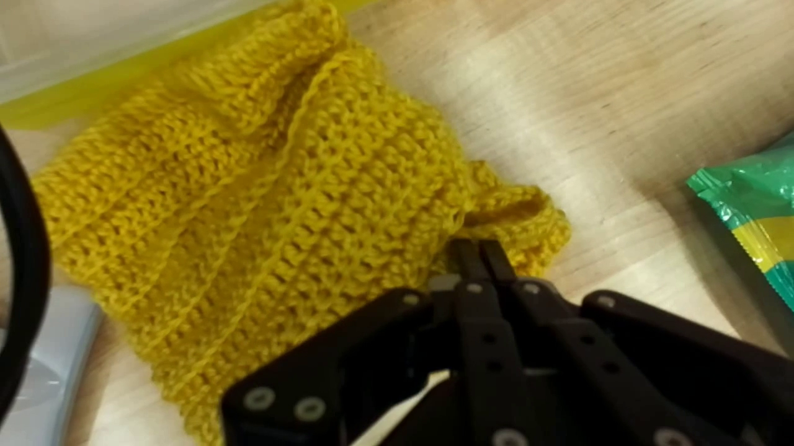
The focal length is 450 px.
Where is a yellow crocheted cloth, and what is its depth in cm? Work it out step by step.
Pixel: (263, 194)
Edges: (116, 320), (440, 117)
Size in the image = √((440 − 116)² + (320 − 117)²) = 382 px
Actual size ≈ 15.9 cm
Depth = focal length × actual size ÷ size in the image = 450 × 15.9 ÷ 382 = 18.7 cm
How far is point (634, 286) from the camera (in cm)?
22.7
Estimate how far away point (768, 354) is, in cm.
9.9
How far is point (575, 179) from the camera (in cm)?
22.7
